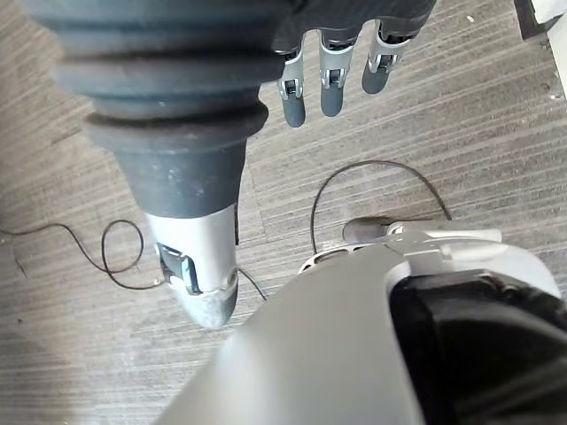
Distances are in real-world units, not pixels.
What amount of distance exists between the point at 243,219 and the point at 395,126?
1.396ft

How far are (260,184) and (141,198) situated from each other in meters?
0.643

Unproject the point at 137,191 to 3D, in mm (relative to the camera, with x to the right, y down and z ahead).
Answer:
(-35, -8, 67)

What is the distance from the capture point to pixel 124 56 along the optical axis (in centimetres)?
4.4

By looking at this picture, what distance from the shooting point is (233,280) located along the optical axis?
11.4 cm

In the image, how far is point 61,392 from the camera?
87.5 cm

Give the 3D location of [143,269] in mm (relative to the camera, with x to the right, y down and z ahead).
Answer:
(-401, 142, 802)

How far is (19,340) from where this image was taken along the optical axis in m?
0.950

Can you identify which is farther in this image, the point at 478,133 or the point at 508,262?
the point at 478,133

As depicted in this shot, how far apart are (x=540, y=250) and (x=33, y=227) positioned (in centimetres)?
147.2

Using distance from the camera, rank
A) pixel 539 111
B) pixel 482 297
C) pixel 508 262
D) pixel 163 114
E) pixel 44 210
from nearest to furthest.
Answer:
pixel 163 114 < pixel 482 297 < pixel 508 262 < pixel 539 111 < pixel 44 210

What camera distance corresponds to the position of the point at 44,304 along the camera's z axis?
920mm

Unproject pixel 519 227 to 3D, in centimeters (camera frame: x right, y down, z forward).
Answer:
(47.4, 1.1, 52.5)

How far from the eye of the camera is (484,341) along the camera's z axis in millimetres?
70

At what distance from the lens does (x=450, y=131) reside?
22.19 inches

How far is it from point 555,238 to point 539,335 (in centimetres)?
64.3

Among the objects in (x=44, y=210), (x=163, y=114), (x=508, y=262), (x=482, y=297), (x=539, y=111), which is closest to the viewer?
(x=163, y=114)

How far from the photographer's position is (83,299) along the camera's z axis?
0.866 meters

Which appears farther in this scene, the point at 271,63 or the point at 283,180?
the point at 283,180

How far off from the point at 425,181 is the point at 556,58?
1.081ft

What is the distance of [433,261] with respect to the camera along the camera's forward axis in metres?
0.100

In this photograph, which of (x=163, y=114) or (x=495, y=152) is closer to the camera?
(x=163, y=114)

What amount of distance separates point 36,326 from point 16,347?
14.4 cm
